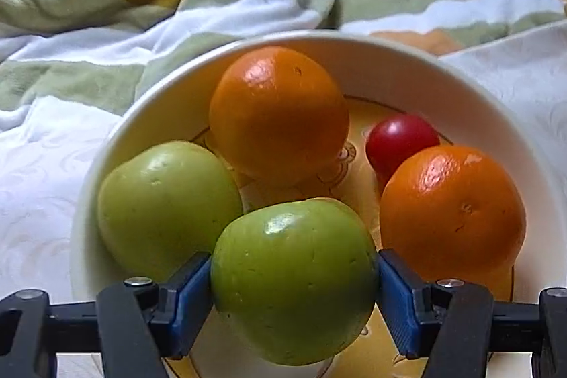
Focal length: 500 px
From the image, the width of the green apple at pixel (293, 272) is estimated at 4 cm.
The estimated depth of the small red fruit at pixel (398, 135) from the camera is 21 cm.
The camera sees the green apple at pixel (293, 272) at a depth of 12 cm.
